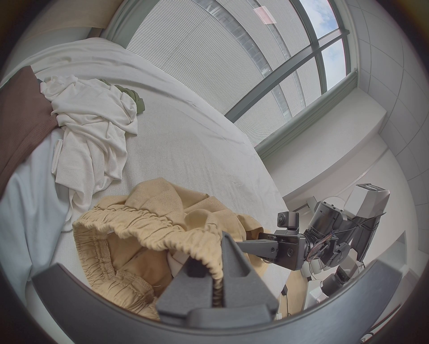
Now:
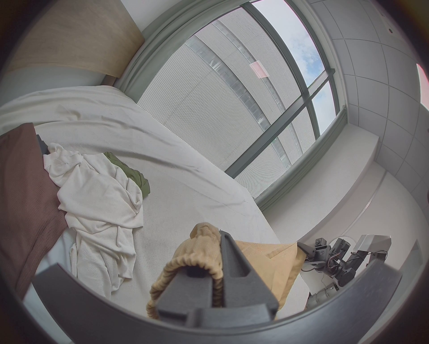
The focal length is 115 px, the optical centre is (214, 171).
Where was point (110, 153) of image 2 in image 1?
[103, 80]
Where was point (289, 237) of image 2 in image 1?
[285, 186]
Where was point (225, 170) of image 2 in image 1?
[224, 114]
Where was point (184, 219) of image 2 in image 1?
[181, 137]
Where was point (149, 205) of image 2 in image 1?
[144, 120]
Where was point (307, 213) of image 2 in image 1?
[304, 166]
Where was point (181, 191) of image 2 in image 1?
[178, 116]
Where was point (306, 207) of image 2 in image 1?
[304, 160]
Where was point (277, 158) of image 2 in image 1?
[278, 106]
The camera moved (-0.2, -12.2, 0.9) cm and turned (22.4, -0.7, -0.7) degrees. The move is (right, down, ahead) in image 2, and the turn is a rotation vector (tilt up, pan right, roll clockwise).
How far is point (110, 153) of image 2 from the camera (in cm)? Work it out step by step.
Match in image 1: (103, 80)
Lens distortion: too large to triangulate
Estimated depth ≈ 27.5 cm
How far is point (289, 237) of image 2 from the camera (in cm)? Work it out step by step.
Match in image 1: (285, 186)
Lens distortion: too large to triangulate
Estimated depth ≈ 145.7 cm
